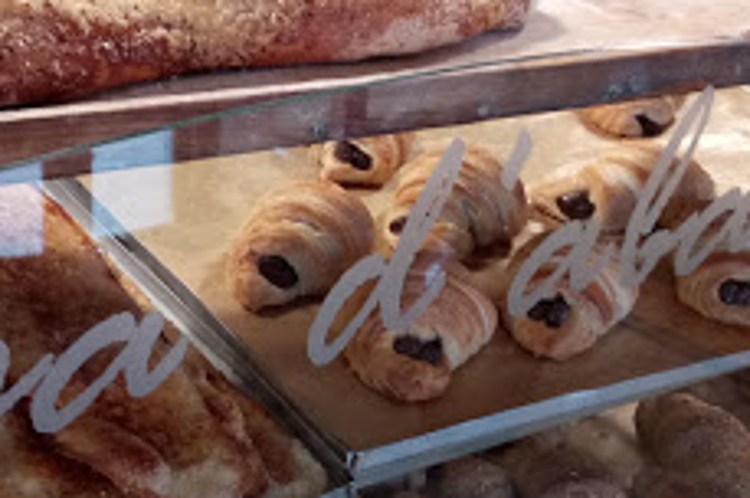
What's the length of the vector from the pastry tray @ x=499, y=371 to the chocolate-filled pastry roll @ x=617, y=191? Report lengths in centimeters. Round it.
14 centimeters.
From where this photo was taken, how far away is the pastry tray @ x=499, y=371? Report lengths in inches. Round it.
42 inches.
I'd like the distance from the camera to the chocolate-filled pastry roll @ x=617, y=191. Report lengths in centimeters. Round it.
100 centimeters.
